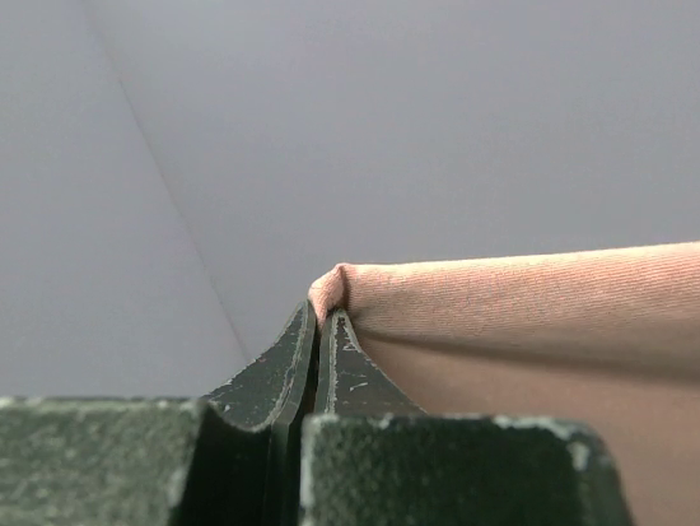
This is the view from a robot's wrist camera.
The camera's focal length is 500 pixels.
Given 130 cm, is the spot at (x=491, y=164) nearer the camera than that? yep
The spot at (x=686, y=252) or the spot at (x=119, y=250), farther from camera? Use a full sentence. Given the spot at (x=686, y=252) and the spot at (x=119, y=250), the farther one from the lens is the spot at (x=119, y=250).
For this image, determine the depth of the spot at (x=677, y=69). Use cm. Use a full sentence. The camera sees the spot at (x=677, y=69) at a depth of 59.0 cm.
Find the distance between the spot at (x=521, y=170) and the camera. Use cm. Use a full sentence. From where the picture was taken, the spot at (x=521, y=170) is about 67.5 cm away.
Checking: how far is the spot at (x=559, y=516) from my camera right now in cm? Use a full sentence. Relative to the camera, the spot at (x=559, y=516) sits at a depth of 3.0 cm.
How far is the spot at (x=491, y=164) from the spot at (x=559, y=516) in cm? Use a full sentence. The vector from the spot at (x=491, y=164) to the spot at (x=559, y=516) has a length of 68.3 cm.
